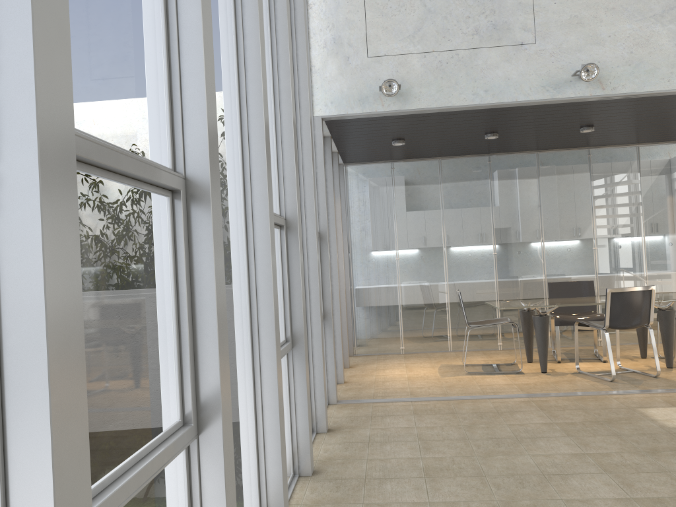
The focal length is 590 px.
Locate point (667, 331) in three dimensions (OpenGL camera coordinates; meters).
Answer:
(3.50, -0.83, -6.21)

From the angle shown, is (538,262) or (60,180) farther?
(538,262)

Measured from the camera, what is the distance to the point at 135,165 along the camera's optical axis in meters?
1.47

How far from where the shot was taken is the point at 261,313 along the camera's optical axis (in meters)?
2.74

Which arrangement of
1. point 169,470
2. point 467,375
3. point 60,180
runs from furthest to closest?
1. point 467,375
2. point 169,470
3. point 60,180

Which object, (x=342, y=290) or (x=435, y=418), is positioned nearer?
(x=435, y=418)

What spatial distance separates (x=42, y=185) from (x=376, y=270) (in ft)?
24.0

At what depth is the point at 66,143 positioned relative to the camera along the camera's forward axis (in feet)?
3.30

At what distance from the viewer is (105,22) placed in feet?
4.69

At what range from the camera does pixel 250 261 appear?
2740 mm

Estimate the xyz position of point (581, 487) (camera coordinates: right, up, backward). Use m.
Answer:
(1.35, -1.29, -3.24)

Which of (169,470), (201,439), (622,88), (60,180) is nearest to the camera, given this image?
(60,180)

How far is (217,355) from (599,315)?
602 centimetres

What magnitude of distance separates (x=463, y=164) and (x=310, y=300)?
435 centimetres

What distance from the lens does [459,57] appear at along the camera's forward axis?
5.40m

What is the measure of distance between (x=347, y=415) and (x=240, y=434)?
2.69 m

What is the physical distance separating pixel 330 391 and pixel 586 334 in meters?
4.23

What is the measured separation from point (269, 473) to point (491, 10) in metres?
4.54

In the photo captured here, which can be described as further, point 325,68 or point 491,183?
point 491,183

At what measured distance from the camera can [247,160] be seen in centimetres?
275

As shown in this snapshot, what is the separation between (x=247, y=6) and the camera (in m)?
2.77

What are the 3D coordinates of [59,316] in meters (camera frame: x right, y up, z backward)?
(-0.46, -0.10, -0.96)

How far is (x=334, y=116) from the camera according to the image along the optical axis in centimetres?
548
